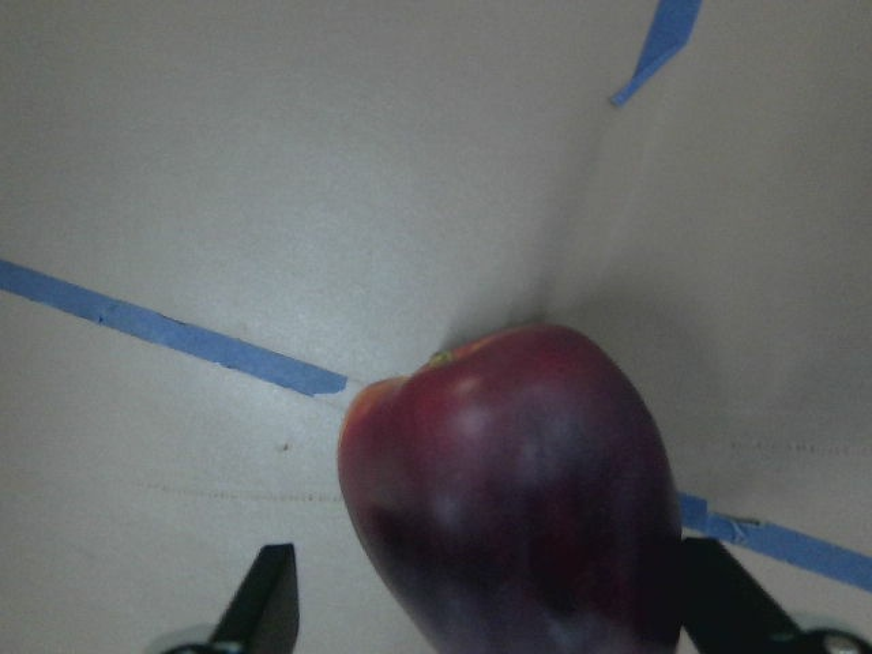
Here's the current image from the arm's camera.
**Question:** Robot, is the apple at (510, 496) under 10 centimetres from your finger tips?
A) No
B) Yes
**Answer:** B) Yes

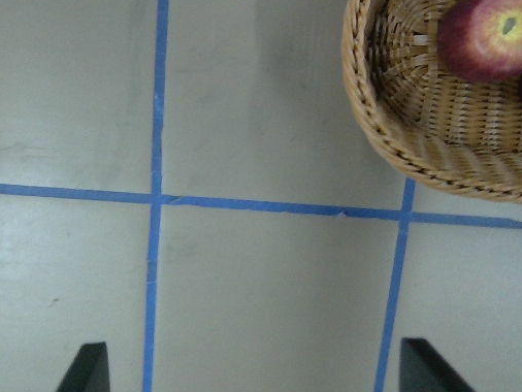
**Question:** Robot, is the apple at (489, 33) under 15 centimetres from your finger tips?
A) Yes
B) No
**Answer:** B) No

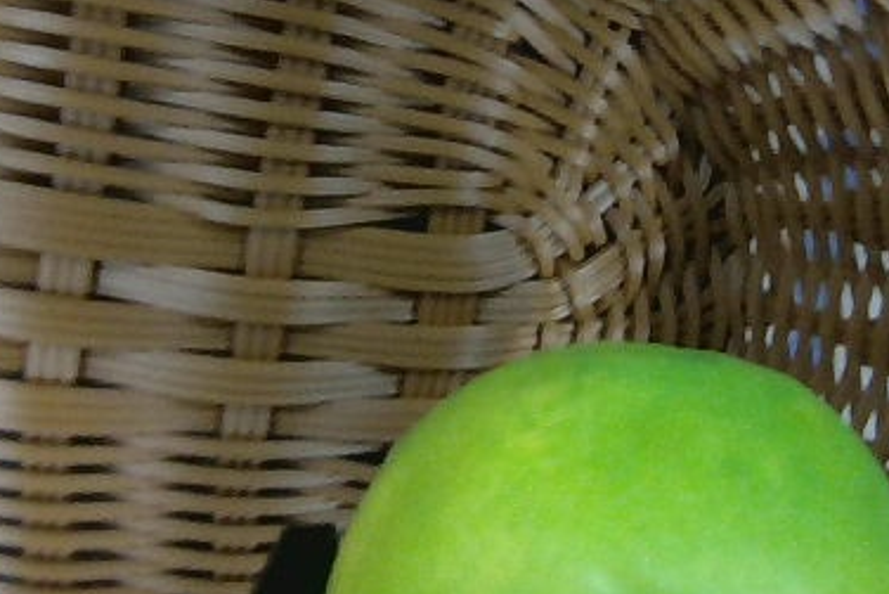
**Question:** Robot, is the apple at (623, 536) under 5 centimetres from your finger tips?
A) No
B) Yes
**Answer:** B) Yes

